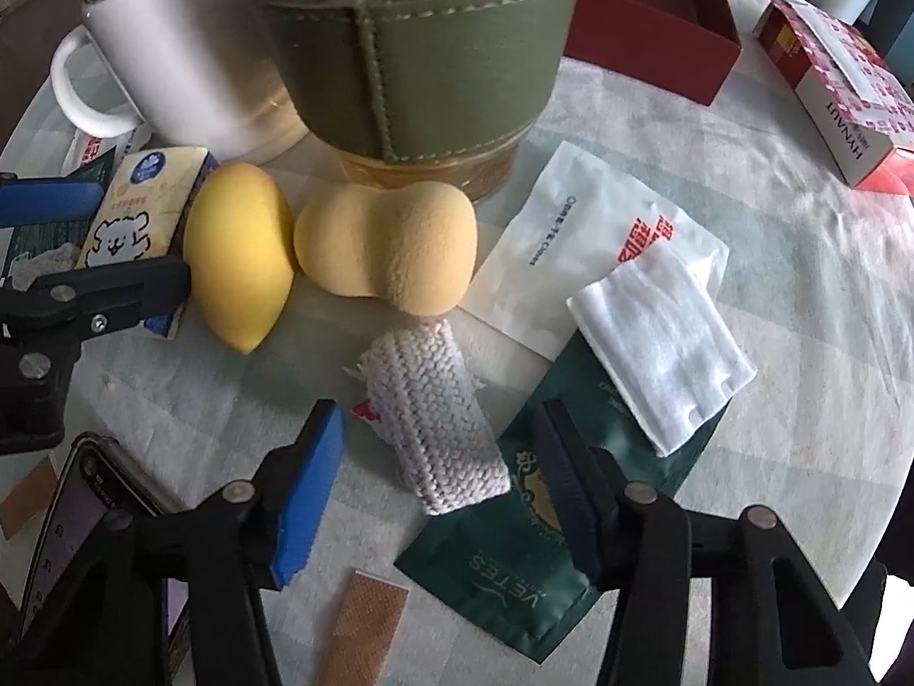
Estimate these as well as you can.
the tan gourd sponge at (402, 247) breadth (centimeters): 3.1
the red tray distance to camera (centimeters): 14.7
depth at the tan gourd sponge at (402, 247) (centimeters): 11.4
